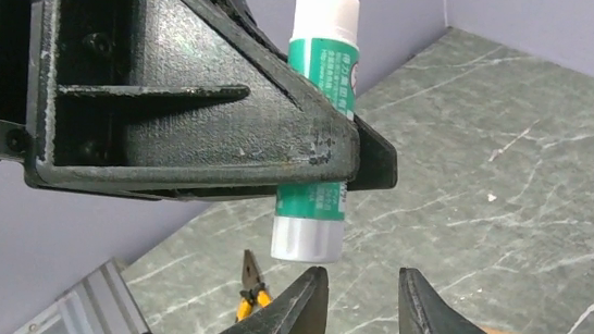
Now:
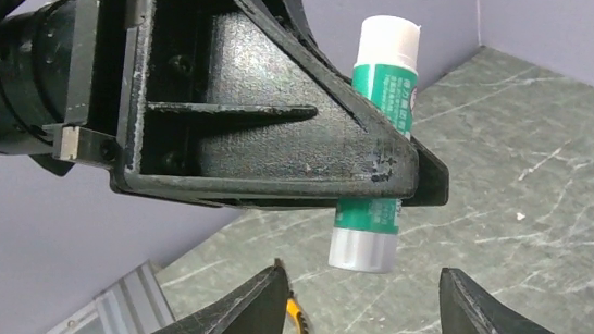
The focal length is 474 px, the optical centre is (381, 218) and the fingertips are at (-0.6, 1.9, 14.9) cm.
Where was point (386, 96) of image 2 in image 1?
[324, 72]
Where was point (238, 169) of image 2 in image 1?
[167, 157]
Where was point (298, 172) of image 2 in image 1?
[232, 157]
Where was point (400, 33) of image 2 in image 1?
[338, 3]
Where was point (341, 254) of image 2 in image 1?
[282, 243]
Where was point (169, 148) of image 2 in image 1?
[88, 136]
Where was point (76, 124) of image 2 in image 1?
out of view
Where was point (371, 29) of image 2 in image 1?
[306, 0]
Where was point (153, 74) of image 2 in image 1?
[64, 54]
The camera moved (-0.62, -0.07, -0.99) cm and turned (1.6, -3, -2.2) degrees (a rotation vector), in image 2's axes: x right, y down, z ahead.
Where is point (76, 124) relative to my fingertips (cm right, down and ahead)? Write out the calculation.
Match in image 1: out of view, so can't triangulate
Depth by eye: about 13.8 cm
Right of the camera = (x - centre x) * depth / focal length = (76 - 381) * 13.8 / 474 = -8.9 cm
Down from the camera = (y - centre y) * depth / focal length = (124 - 218) * 13.8 / 474 = -2.7 cm
Offset = (right, down, depth) - fingertips = (-8.9, -2.7, 13.8) - (-0.6, 1.9, 14.9) = (-8.3, -4.6, -1.1) cm
If I closed now, would that point be between the fingertips? no
